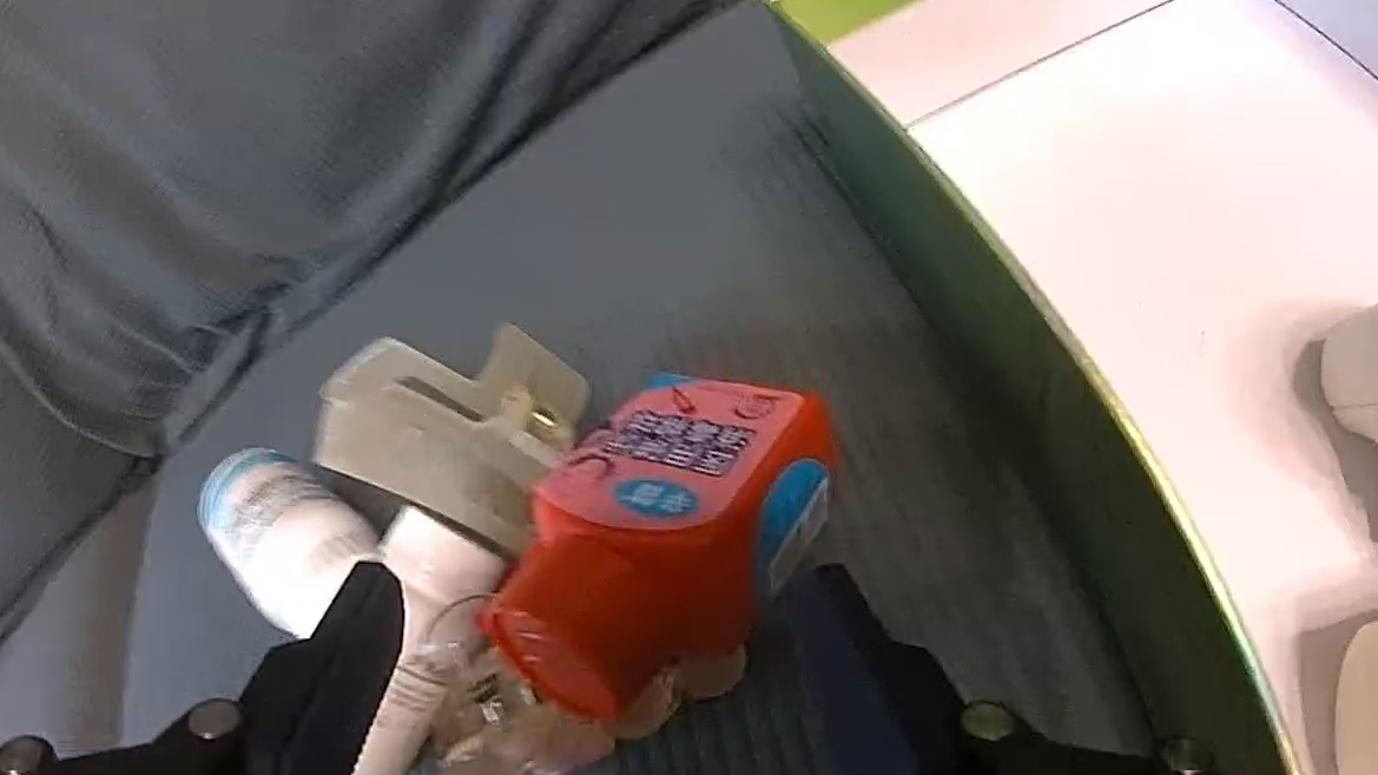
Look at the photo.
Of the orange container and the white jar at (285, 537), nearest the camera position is the orange container.
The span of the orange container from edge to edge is 5 centimeters.
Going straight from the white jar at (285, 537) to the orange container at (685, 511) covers 15 centimeters.
